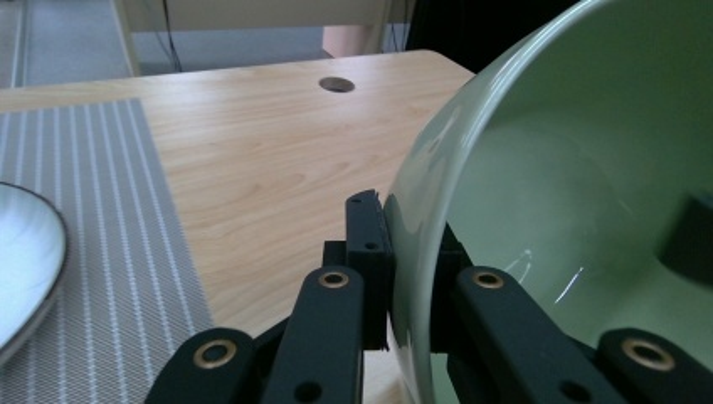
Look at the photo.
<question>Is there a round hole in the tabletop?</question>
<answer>Yes, near the far edge</answer>
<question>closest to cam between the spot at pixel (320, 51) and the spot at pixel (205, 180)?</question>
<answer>spot at pixel (205, 180)</answer>
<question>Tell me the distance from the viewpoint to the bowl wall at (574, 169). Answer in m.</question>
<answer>0.123</answer>
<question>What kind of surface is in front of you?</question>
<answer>It is a light wood-grain tabletop with a grey striped mat on its left side.</answer>
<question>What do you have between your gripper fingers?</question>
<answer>The rim of a green bowl</answer>
